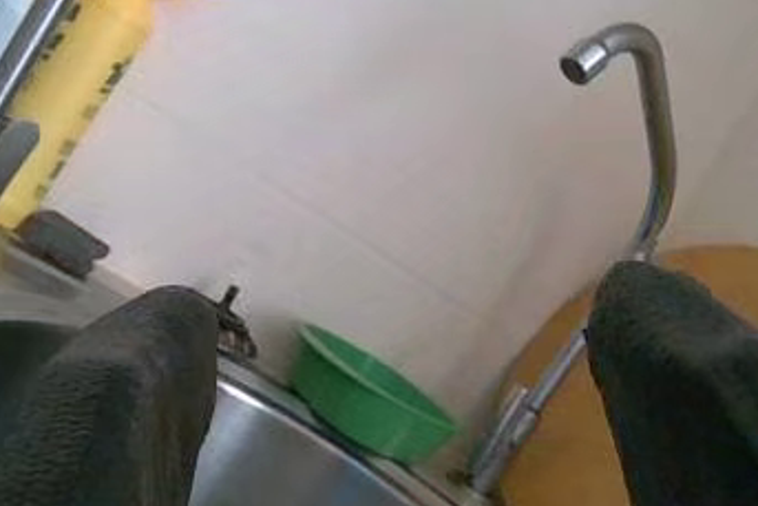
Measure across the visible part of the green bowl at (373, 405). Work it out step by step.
Actual size ≈ 11.5 cm
Opposite edges: (299, 356), (436, 447)
Size in the image = sqrt((436 - 299)^2 + (447 - 356)^2) = 164 px
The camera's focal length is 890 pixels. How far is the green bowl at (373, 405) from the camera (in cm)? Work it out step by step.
Depth = focal length * actual size / size in the image = 890 * 11.5 / 164 = 62.4 cm
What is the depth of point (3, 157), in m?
0.428
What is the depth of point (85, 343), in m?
0.080
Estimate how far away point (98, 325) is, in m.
0.087
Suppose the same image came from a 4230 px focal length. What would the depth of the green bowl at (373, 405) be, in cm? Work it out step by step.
Depth = focal length * actual size / size in the image = 4230 * 11.5 / 164 = 296.6 cm
